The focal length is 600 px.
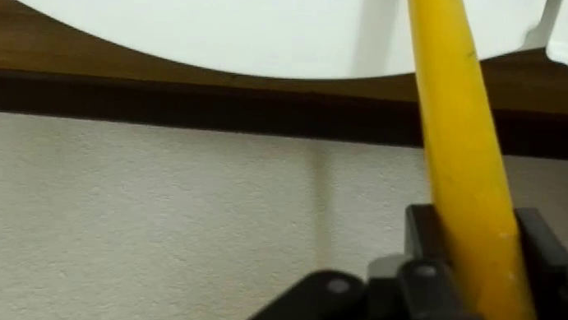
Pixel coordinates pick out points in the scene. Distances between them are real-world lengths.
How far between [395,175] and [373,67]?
39.3cm

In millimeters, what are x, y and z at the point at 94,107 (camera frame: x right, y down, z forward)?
(-269, -75, 924)

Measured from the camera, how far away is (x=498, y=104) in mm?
892

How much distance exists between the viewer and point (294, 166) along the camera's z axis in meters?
0.80

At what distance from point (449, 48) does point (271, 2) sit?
0.24 meters

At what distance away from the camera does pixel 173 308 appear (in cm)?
63.7

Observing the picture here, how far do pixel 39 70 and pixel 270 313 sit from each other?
98.9cm

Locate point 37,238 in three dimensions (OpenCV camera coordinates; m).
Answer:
(-0.274, 0.089, 0.725)

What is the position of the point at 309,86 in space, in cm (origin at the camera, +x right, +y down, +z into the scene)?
(4.0, -11.1, 92.5)

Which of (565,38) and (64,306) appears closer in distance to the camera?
(565,38)

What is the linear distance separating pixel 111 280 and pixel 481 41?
0.47m

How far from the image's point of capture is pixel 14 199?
77.8cm

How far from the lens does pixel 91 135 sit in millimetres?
871

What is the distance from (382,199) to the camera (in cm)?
75.0

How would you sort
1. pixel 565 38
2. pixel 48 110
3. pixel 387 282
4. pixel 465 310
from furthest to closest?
pixel 48 110 → pixel 565 38 → pixel 387 282 → pixel 465 310

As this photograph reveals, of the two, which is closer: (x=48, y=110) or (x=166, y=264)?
(x=166, y=264)

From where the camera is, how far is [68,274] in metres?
0.68

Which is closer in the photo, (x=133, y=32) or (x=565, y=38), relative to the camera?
(x=565, y=38)

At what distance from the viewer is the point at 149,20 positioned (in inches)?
16.75

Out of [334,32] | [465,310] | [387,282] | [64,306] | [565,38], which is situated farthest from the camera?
[64,306]

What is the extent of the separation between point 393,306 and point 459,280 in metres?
0.03

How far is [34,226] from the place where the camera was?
741mm

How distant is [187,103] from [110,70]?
15.0 centimetres
